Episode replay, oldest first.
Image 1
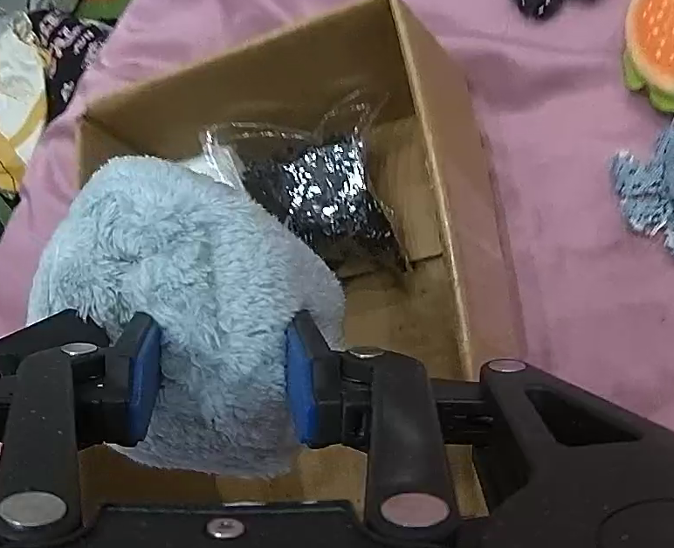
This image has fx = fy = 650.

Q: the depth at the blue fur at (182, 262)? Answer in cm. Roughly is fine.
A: 14 cm
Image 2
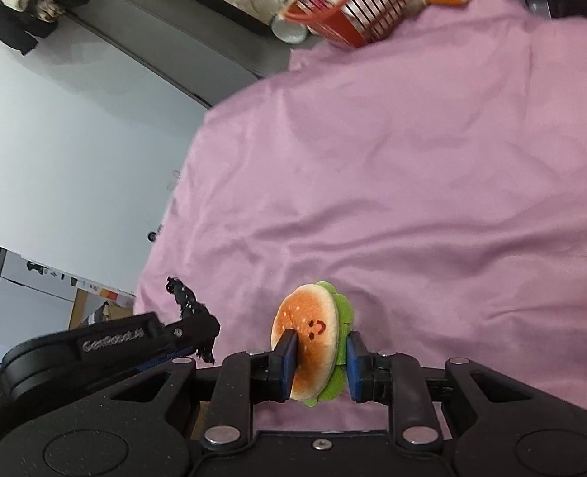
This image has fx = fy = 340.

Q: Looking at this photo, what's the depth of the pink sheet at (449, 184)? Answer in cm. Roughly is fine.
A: 21 cm
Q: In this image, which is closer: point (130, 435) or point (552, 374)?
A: point (130, 435)
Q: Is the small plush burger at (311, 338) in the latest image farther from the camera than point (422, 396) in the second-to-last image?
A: yes
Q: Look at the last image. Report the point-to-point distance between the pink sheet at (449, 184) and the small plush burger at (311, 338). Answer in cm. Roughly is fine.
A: 15 cm
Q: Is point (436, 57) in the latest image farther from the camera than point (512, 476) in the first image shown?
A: yes
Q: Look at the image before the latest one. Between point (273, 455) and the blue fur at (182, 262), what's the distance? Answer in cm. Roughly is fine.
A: 5 cm
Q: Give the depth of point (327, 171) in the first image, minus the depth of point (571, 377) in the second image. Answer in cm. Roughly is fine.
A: 16 cm
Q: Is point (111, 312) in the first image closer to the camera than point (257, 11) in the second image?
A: yes
